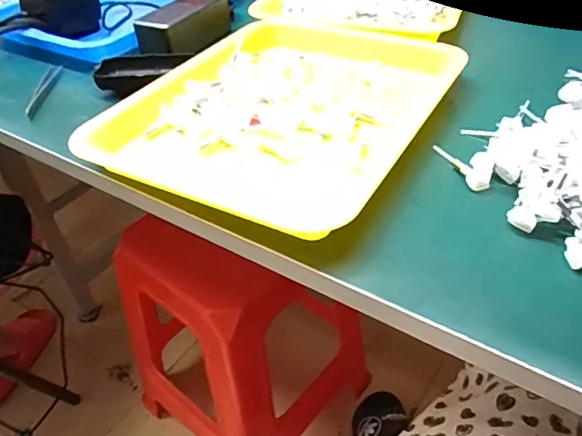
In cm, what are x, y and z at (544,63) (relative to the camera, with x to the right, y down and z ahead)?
(27.3, -16.7, 54.0)

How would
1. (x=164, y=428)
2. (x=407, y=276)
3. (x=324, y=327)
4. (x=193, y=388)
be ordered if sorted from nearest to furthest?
(x=407, y=276), (x=324, y=327), (x=164, y=428), (x=193, y=388)

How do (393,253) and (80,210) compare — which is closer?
(393,253)

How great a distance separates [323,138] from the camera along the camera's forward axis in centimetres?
44.9

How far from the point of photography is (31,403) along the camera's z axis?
1.089 m

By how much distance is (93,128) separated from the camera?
440 millimetres

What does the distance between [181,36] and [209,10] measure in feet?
0.209

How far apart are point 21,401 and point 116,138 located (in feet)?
3.009

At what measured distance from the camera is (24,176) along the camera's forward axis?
1.020m

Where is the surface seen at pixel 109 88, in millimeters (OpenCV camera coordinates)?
(-201, -143, 554)

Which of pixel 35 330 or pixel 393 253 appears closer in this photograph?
pixel 393 253

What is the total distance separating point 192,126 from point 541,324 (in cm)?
33.4

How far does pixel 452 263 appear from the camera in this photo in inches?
13.14

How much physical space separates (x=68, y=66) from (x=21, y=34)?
0.300 feet

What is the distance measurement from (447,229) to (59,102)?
0.434 metres

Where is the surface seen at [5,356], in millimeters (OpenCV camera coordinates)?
(-656, 318, 1153)

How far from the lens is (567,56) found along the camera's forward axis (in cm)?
54.8

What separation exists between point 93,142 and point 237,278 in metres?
0.297

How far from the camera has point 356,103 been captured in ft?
1.591

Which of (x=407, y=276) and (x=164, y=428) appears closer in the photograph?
(x=407, y=276)

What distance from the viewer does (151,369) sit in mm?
900

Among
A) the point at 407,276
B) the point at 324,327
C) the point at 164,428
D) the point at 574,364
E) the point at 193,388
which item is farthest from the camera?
the point at 193,388

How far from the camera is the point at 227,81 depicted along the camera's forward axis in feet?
1.709
